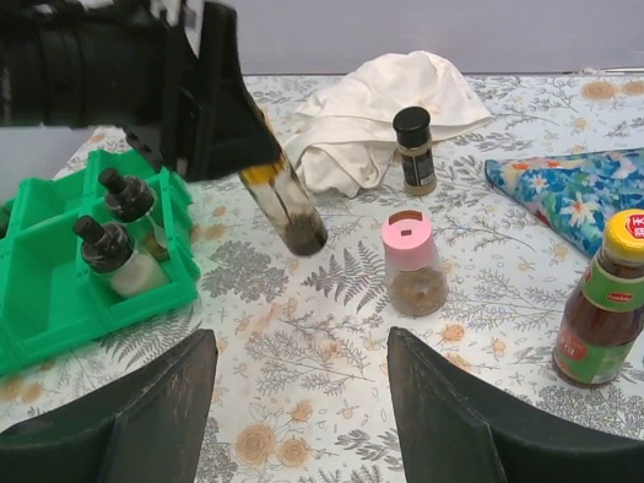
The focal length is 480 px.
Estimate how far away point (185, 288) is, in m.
0.570
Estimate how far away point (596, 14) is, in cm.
60.7
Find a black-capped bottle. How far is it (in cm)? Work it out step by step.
Pixel: (130, 200)
Endpoints: (126, 223), (154, 196)
Size in pixels = sqrt((154 - 126)^2 + (223 - 196)^2) = 39 px
True size ≈ 4.8 cm
Depth = focal length * true size / size in pixels = 480 * 4.8 / 39 = 59.1 cm
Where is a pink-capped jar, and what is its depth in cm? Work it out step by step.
Pixel: (417, 286)
Endpoints: (387, 269), (438, 256)
Size in pixels = sqrt((438 - 387)^2 + (269 - 256)^2) = 53 px
True size ≈ 4.9 cm
Depth = focal length * true size / size in pixels = 480 * 4.9 / 53 = 44.4 cm
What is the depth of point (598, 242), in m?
0.468
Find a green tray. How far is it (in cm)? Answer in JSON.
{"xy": [14, 300], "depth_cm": 60.6}
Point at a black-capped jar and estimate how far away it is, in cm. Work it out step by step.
Pixel: (411, 120)
Endpoints: (400, 152), (431, 149)
Size in pixels = sqrt((431 - 400)^2 + (152 - 149)^2) = 31 px
True size ≈ 3.4 cm
Depth = focal length * true size / size in pixels = 480 * 3.4 / 31 = 52.6 cm
